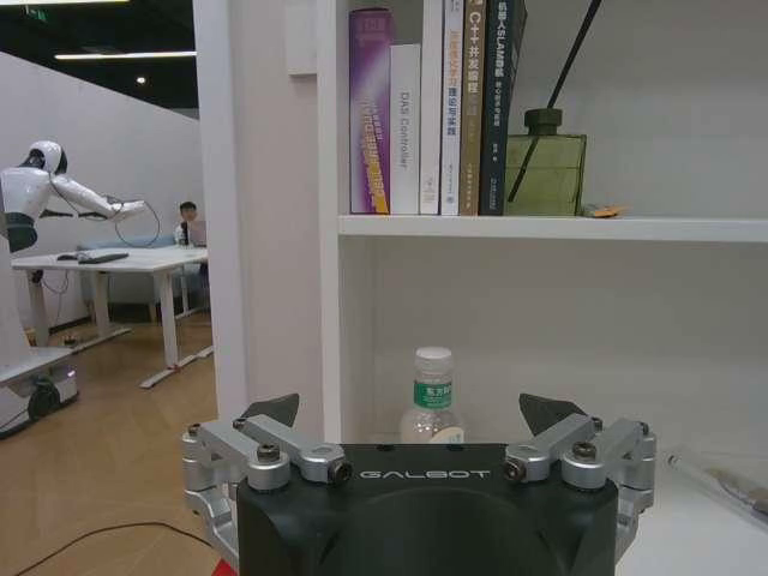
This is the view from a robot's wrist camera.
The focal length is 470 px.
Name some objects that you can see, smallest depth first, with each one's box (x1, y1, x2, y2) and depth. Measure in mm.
black book: [480, 0, 527, 216], 450 mm
small orange object: [589, 206, 628, 218], 453 mm
white book: [440, 0, 464, 216], 454 mm
white book: [420, 0, 444, 215], 454 mm
brown book: [458, 0, 490, 216], 454 mm
purple book: [349, 8, 392, 214], 471 mm
white book: [390, 44, 421, 215], 473 mm
clear plastic bottle: [401, 347, 464, 444], 496 mm
green glass bottle: [504, 108, 587, 216], 528 mm
white table: [617, 455, 768, 576], 528 mm
white humanoid robot: [0, 140, 146, 438], 2361 mm
white table: [12, 246, 212, 388], 3046 mm

